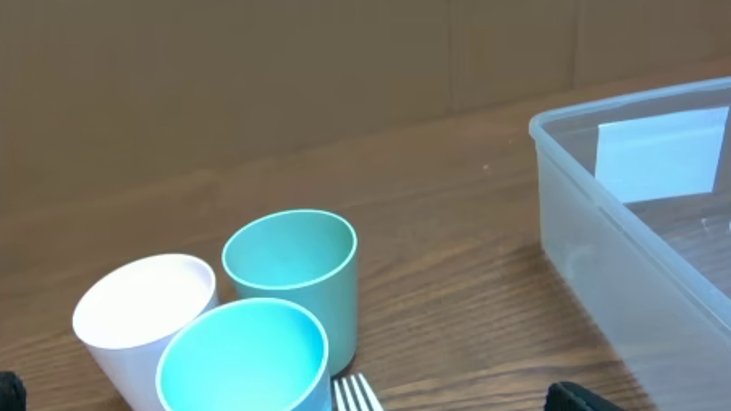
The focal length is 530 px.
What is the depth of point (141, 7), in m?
0.522
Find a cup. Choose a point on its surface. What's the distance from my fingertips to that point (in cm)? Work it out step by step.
Where the fingertips would meet: at (282, 400), depth ≈ 9.5 cm
Cup: at (141, 303), depth ≈ 30.3 cm
Forward = object depth - fingertip depth = 30.3 - 9.5 = 20.8 cm
Right of the fingertips ≈ -8.4 cm
Down from the fingertips ≈ 1.8 cm
Distance = sqrt(forward^2 + right^2 + down^2) = sqrt(20.8^2 + (-8.4)^2 + 1.8^2) = 22.5 cm
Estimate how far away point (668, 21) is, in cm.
58.7
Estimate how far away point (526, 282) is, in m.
0.353
